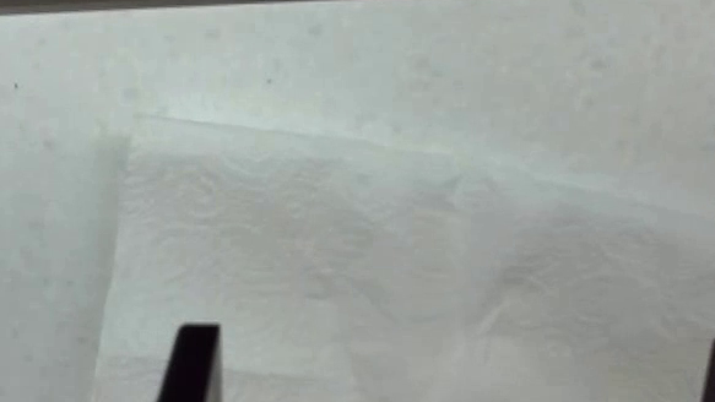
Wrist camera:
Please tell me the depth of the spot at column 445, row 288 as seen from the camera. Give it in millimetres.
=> The spot at column 445, row 288 sits about 319 millimetres away.
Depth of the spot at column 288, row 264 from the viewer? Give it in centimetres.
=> Around 32.0 centimetres.
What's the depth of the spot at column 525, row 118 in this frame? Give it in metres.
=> It's about 0.309 metres away.
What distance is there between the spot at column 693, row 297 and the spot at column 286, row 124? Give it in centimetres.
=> I get 15.1 centimetres.
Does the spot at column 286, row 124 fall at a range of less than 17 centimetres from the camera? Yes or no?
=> no
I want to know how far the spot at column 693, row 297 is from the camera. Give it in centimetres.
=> The camera is 31.5 centimetres from the spot at column 693, row 297.
